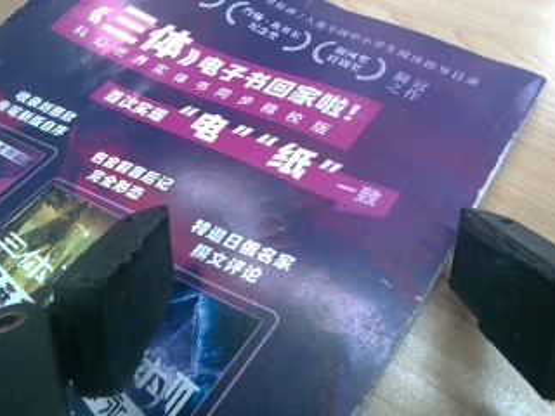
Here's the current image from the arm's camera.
**Question:** Could you estimate how far the spot at (517, 269) is from the camera?
**Answer:** approx. 6.7 centimetres

**Question:** The spot at (517, 269) is how far from the spot at (408, 255)?
**Answer:** approx. 3.4 centimetres

**Question:** What is the direct line distance between the spot at (453, 189) and the spot at (254, 271)?
**Answer:** approx. 6.2 centimetres

**Question:** Camera distance of the spot at (439, 184)?
**Answer:** approx. 11.0 centimetres

**Question:** i need the depth for the spot at (455, 193)
**Answer:** approx. 10.8 centimetres

**Question:** distance camera the spot at (408, 255)
**Answer:** approx. 9.9 centimetres

**Question:** Depth estimate for the spot at (280, 201), please.
**Answer:** approx. 11.2 centimetres

